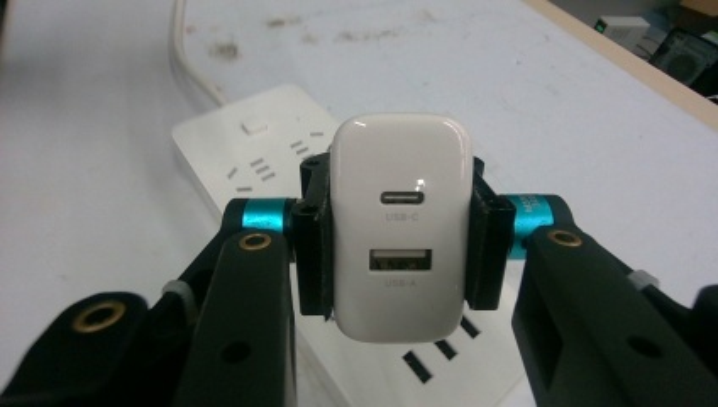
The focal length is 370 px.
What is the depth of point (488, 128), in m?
0.28
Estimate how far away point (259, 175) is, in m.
0.20
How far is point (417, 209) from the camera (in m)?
0.09
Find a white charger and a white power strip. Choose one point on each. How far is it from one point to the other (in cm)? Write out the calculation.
White charger: at (402, 155), depth ≈ 9.4 cm
White power strip: at (246, 144), depth ≈ 21.0 cm
Difference across the image ≈ 7.8 cm
Depth difference = 21.0 - 9.4 = 11.6 cm
Distance = sqrt(difference across the image^2 + depth difference^2) = sqrt(7.8^2 + 11.6^2) = 14.0 cm
